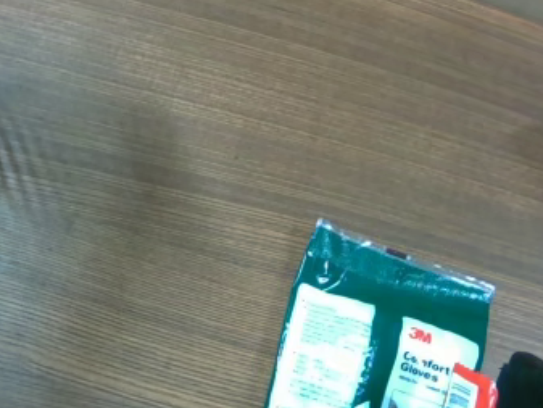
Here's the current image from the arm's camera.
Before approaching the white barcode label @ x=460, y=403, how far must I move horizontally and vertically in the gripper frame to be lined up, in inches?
You'd move 5.9 in right and 7.6 in down.
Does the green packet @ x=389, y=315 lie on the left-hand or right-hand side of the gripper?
Right.
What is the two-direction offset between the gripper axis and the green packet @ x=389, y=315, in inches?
Go 4.2 in right and 5.8 in down.
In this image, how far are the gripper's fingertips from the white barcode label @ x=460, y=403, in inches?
I'd put it at 11.8 in.
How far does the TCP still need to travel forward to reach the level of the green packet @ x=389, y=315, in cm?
Roughly 20.5 cm ahead of the tips.
